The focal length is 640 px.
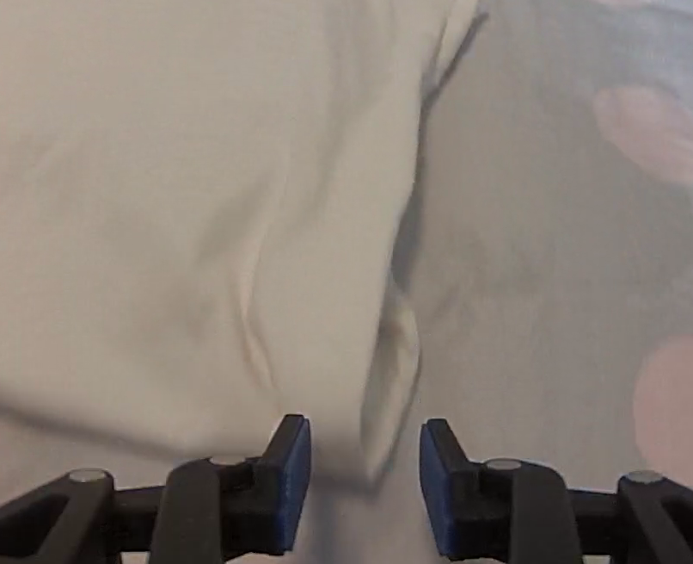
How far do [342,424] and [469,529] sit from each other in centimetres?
10.4

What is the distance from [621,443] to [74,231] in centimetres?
21.1

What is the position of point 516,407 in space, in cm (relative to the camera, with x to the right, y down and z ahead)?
(5.6, 4.2, 20.6)

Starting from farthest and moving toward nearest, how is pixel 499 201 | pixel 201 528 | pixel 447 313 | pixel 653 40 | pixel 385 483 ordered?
pixel 653 40 > pixel 499 201 > pixel 447 313 > pixel 385 483 > pixel 201 528

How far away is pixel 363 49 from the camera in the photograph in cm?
29.1

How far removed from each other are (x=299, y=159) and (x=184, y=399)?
102 mm

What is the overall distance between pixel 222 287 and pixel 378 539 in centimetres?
9.8

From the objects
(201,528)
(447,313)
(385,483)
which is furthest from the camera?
(447,313)

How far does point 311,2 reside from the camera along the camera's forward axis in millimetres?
313

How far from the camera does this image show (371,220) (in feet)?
0.76

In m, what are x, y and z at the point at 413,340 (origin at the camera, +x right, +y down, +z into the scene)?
(0.023, 0.020, 0.216)

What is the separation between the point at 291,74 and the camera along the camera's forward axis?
0.28 meters

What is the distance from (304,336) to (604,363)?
0.11 meters

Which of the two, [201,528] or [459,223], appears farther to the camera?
[459,223]

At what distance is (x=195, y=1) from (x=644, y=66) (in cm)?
24.4

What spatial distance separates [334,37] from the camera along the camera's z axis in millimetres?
296

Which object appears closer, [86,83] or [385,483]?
[385,483]

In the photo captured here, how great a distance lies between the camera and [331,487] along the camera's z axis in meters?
0.19

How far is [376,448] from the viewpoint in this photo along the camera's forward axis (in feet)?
0.64

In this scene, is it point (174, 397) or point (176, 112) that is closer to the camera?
point (174, 397)

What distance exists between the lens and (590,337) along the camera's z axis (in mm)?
221

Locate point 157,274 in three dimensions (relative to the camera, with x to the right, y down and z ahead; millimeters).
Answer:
(-66, -3, 221)

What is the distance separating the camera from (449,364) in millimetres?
214
